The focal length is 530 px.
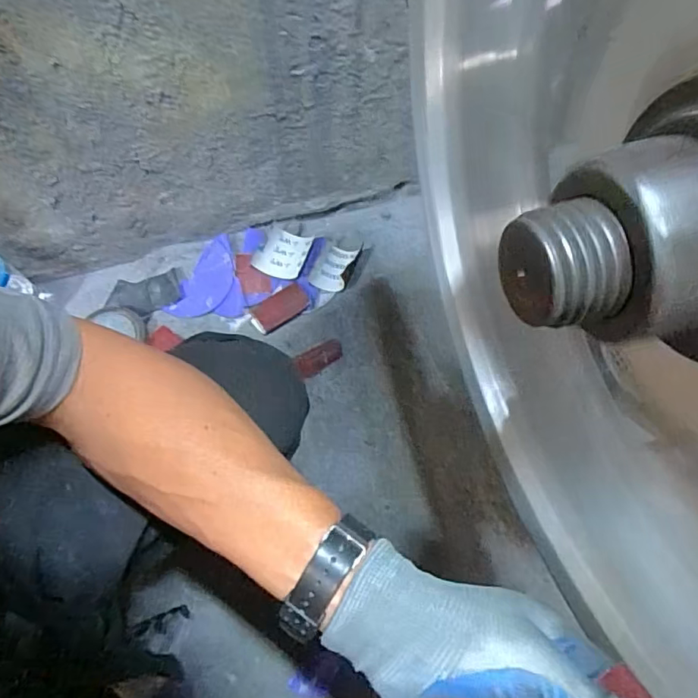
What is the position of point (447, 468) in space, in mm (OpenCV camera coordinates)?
(153, 186, 825)

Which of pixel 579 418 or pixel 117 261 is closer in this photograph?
pixel 579 418

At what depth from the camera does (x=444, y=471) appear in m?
0.825

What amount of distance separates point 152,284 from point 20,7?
1.412ft

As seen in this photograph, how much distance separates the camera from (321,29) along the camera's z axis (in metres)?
0.638

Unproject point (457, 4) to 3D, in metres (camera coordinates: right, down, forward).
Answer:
(0.140, -0.441, 0.679)

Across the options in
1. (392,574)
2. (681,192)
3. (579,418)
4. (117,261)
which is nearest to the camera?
(681,192)

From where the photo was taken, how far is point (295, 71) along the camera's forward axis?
67.7 cm

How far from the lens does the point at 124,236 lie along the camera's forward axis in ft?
2.753

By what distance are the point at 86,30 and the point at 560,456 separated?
614mm

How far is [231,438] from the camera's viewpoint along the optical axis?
323 millimetres

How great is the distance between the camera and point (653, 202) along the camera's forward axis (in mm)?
140

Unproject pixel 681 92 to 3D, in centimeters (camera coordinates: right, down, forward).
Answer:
(10.0, -7.7, 15.9)

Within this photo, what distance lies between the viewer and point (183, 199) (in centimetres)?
81.9

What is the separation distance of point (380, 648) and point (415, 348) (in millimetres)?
634

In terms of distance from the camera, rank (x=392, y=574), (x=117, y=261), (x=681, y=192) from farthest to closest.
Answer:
(x=117, y=261) → (x=392, y=574) → (x=681, y=192)

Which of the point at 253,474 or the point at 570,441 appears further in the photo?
the point at 570,441

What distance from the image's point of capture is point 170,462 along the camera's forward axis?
0.310 meters

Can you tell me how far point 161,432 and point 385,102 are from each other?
636 millimetres

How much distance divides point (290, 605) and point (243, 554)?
3.9cm

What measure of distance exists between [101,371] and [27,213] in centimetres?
54.6

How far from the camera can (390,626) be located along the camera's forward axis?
27.1cm

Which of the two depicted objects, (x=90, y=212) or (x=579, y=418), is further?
(x=90, y=212)
